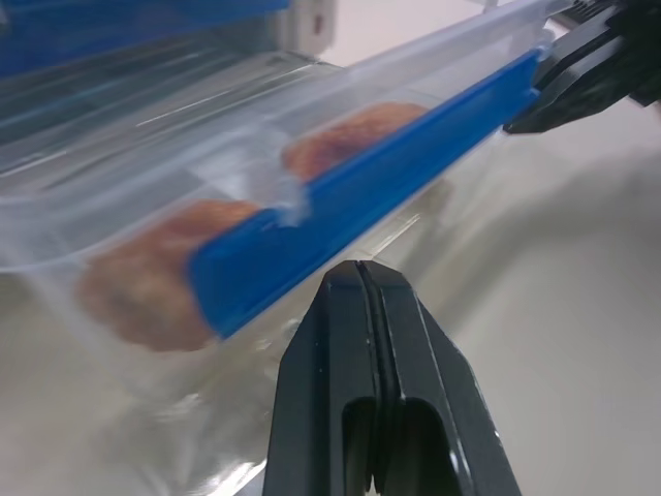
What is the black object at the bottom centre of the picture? A robot gripper
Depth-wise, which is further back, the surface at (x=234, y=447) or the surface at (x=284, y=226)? surface at (x=234, y=447)
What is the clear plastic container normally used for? Storing food or other items
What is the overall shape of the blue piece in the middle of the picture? Long, straight strip
